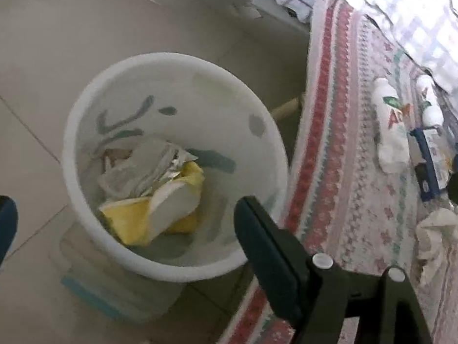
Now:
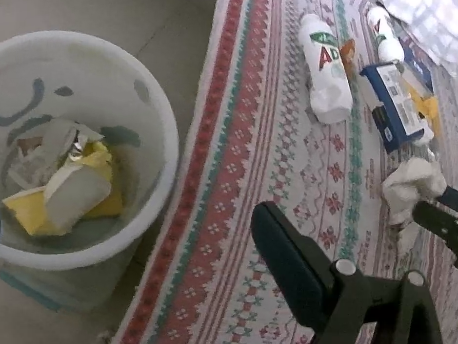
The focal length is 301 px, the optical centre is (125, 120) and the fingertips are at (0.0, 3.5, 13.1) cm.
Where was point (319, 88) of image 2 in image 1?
[386, 143]
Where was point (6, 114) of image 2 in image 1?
[109, 123]
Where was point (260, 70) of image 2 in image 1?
[344, 121]
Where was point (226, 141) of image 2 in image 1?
[323, 178]
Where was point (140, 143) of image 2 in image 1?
[234, 170]
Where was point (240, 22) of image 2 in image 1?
[330, 77]
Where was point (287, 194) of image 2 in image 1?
[358, 226]
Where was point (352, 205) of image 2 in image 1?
[397, 241]
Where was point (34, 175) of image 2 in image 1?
[125, 185]
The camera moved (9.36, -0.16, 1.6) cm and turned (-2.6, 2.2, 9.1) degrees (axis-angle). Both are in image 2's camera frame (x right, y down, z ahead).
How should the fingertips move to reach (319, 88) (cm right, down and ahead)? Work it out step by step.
Same point in image 1: (386, 143)
Lens distortion: too large to triangulate
Depth by eye ≈ 20.8 cm
Right of the camera ≈ 15.8 cm
Down from the camera ≈ -2.7 cm
From the fingertips = (right, down, depth) − fingertips = (15.8, -2.7, 20.8) − (0.0, 3.5, 13.1) = (15.8, -6.2, 7.7) cm
Is that point where the fingertips would close? no
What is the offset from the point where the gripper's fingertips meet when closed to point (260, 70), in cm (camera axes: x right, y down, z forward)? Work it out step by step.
Same point in image 1: (344, 121)
Lens distortion: too large to triangulate
Depth by eye ≈ 23.6 cm
Right of the camera ≈ 11.5 cm
Down from the camera ≈ -4.3 cm
From the fingertips = (right, down, depth) − fingertips = (11.5, -4.3, 23.6) − (0.0, 3.5, 13.1) = (11.5, -7.8, 10.5) cm
Is that point where the fingertips would close? no
